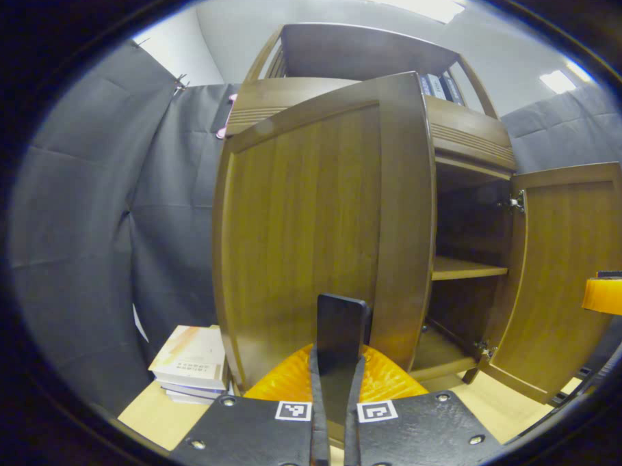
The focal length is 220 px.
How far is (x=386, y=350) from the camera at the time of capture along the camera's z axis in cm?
12.8

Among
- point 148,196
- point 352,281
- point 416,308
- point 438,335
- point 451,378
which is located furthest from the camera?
point 148,196

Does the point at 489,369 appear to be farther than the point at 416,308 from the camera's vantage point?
Yes

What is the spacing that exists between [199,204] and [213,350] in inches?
24.56

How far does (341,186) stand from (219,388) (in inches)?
18.89

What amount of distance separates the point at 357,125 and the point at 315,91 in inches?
9.64

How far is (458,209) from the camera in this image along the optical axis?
543 millimetres

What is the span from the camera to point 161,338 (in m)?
0.687

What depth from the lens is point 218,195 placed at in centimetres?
29.8

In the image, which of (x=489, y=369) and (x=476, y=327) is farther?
(x=476, y=327)

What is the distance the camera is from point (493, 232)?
1.265ft

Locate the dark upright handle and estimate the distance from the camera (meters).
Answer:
(343, 320), 0.114 meters

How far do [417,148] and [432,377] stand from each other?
53.4cm

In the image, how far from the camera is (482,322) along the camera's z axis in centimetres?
37.5

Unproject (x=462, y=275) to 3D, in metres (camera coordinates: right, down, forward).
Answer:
(0.276, 0.087, 0.323)

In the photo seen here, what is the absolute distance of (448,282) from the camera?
0.573 meters

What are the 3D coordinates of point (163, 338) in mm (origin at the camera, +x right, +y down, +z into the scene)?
(-667, 510, 690)

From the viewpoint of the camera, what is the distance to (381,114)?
13.5cm
